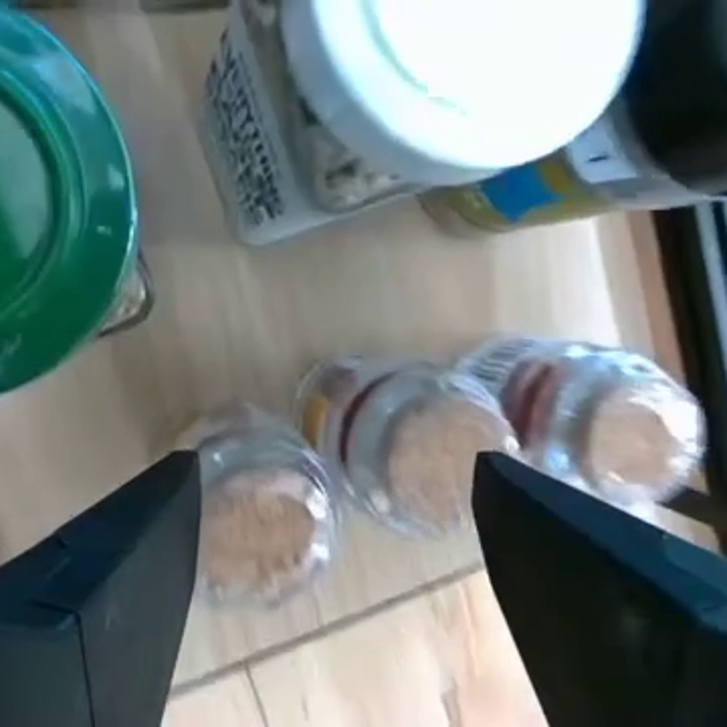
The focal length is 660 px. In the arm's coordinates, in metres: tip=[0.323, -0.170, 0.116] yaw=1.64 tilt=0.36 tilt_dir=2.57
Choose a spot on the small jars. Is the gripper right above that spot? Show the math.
Small jars: pixel (431, 455)
Going straight down, the gripper lands at: (258, 414)
Error right in the image ≈ 0.029 m
Error up in the image ≈ -0.003 m
Image right, in the arm's axes = (cos(yaw), sin(yaw)) = (cos(1.64), sin(1.64)) = (-0.069, 0.998)
Image up, in the arm's axes = (-sin(yaw), cos(yaw)) = (-0.998, -0.069)
Move = error right × image right + error up × image up = 0.029 × (-0.069, 0.998) + (-0.003) × (-0.998, -0.069) = (0.001, 0.029) m
Goal = tip + move = (0.323, -0.170) + (0.001, 0.029) = (0.324, -0.141) m
Distance to move = √(0.001² + 0.029²) = 0.029 m
Lined up (within 0.02 m)? 0.029 ≥ 0.02, so no
